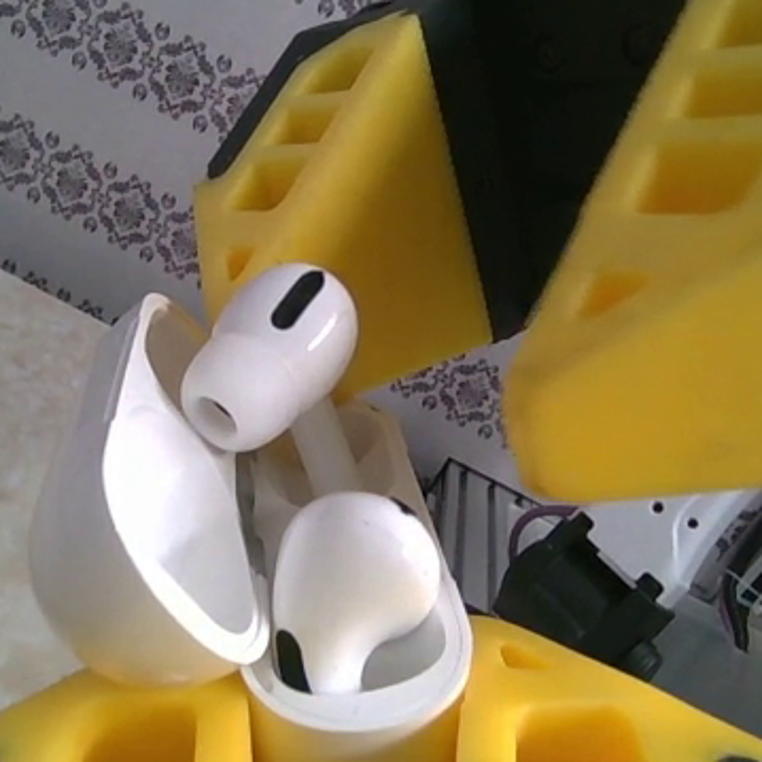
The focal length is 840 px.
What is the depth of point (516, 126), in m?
0.150
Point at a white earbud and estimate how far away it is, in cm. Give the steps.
Pixel: (359, 565)
Endpoints: (356, 493), (356, 690)
Size in pixels = 690 - 493 = 197 px
Physical size ~ 1.7 cm
Distance from the camera = focal length * physical size / size in pixels = 840 * 1.7 / 197 = 7.2 cm
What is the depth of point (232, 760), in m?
0.062
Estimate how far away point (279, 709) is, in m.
0.069
